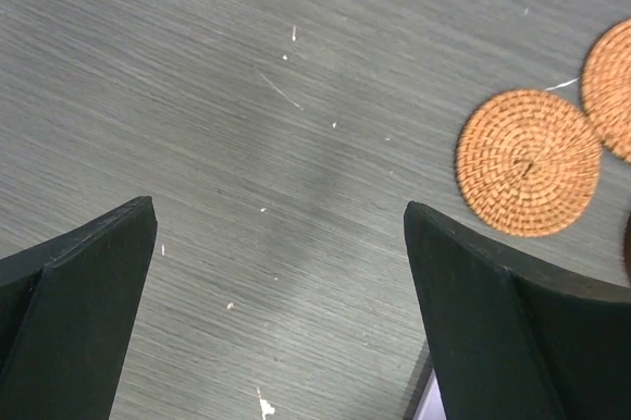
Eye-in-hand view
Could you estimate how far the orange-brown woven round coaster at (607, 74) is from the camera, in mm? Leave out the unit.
285
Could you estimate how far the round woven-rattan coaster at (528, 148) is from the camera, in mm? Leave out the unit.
281
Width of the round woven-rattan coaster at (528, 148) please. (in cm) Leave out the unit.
9.7
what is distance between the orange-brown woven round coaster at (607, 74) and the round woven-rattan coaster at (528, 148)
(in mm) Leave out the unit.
76
